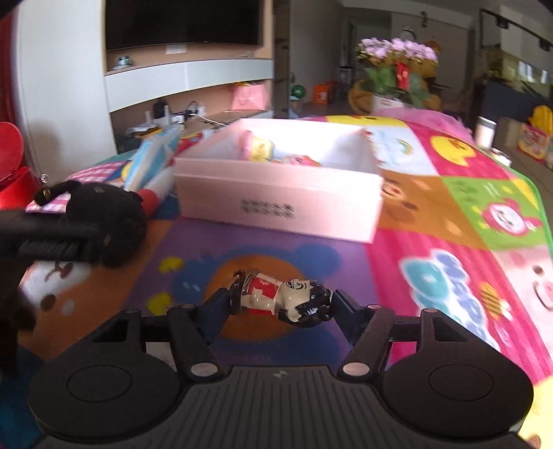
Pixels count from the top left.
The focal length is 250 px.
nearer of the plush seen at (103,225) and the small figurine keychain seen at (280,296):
The small figurine keychain
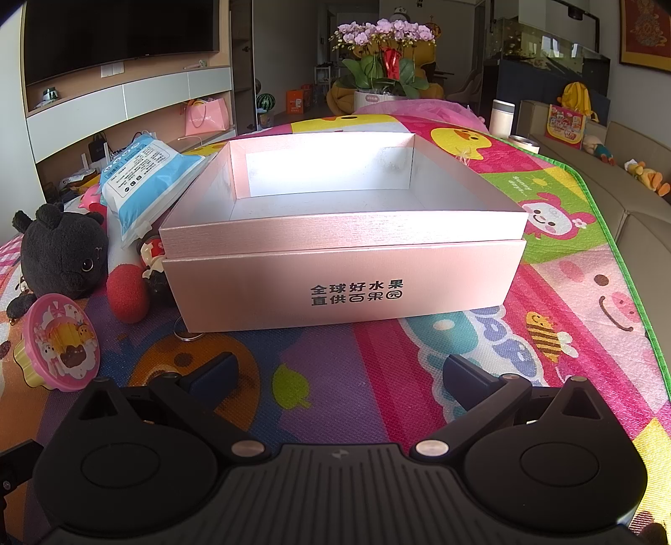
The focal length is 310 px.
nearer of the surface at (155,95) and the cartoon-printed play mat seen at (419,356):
The cartoon-printed play mat seen at (419,356)
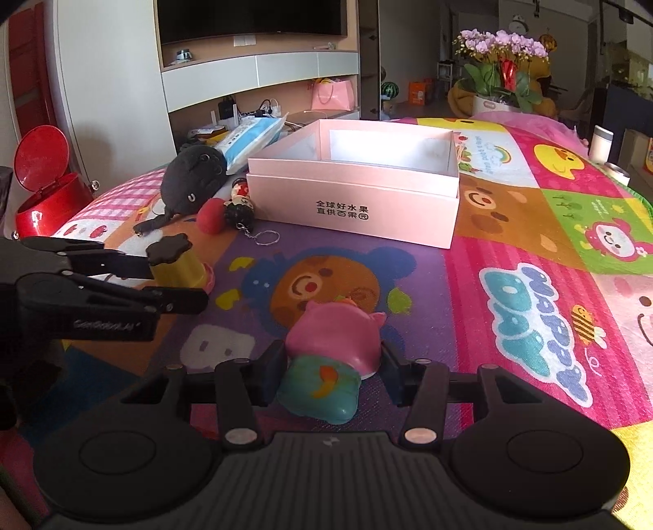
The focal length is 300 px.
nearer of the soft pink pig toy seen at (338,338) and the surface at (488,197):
The soft pink pig toy seen at (338,338)
